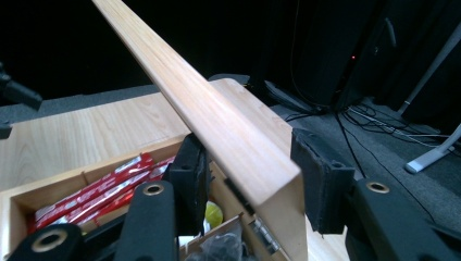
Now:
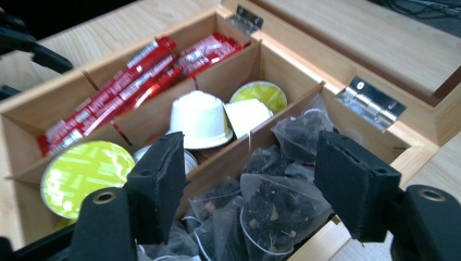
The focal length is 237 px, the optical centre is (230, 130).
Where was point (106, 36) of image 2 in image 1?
[101, 123]
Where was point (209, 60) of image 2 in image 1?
hidden
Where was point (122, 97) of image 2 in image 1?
[105, 195]
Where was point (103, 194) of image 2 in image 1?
on the gripper
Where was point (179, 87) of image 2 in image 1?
hidden
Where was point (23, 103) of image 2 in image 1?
[30, 191]
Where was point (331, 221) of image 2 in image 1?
out of view
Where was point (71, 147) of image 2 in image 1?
hidden
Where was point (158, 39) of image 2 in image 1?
[142, 155]
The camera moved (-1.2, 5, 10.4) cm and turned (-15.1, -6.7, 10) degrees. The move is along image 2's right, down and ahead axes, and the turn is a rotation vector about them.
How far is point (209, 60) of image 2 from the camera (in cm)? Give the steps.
Same point in image 1: hidden, so can't triangulate
Depth by eye ≈ 22.0 cm
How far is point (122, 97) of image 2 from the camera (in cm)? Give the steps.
Same point in image 1: (105, 195)
Lens distortion: small
Without the rotation = (105, 195) rotated by (15.1, 6.7, -10) degrees = (150, 146)
Shift in y = 146 − 97 = 49 px
Pixels from centre = 146 − 130 = 16 px
Depth = (focal length × move down − pixels from centre × move ahead) / shift = (237 × 5 − 16 × 10.4) / 49 = (1185 − 166.4) / 49 = 1018.6 / 49 = 20.8 cm
